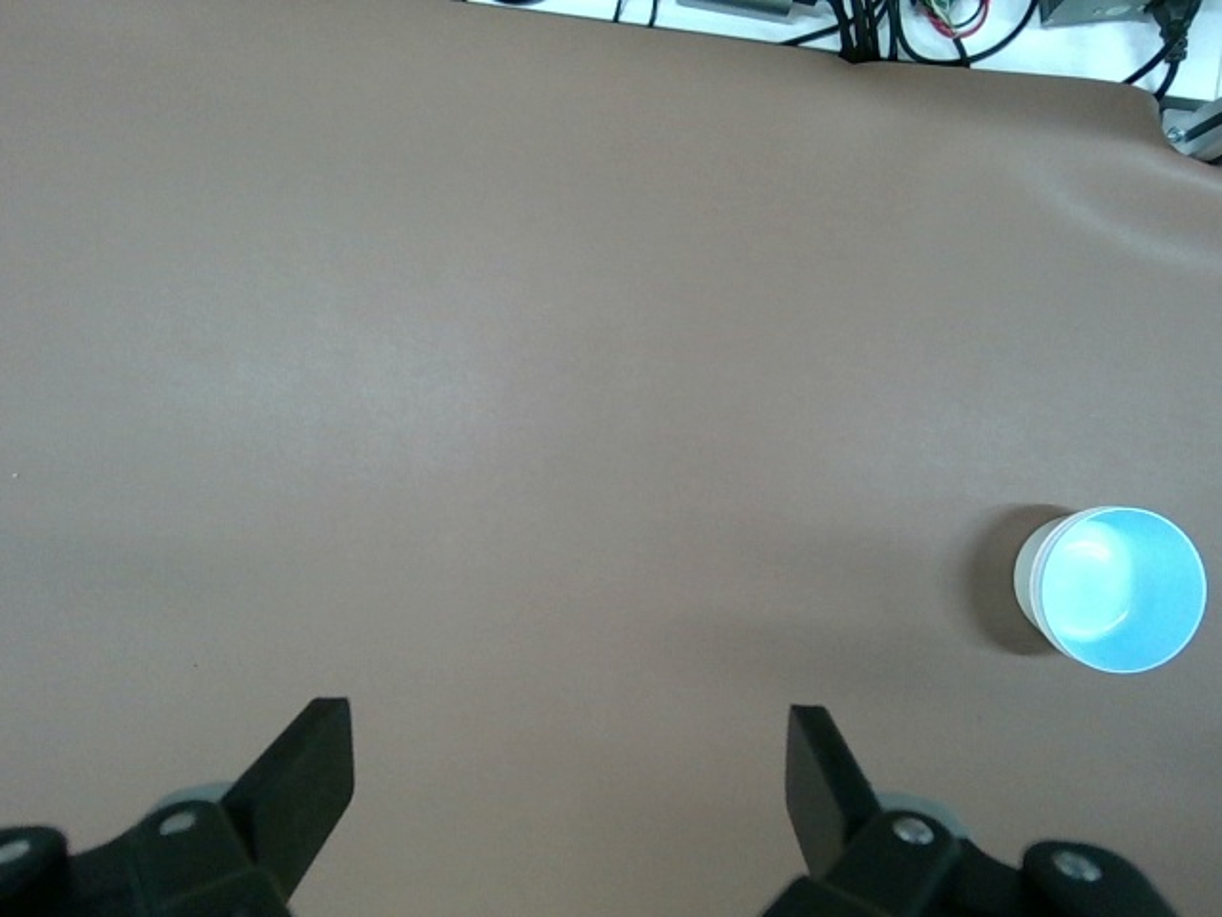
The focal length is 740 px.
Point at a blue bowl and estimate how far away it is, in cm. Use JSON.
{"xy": [1117, 591], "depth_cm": 57.2}
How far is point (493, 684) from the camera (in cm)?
57.9
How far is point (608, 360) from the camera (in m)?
0.580
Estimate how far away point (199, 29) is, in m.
0.578
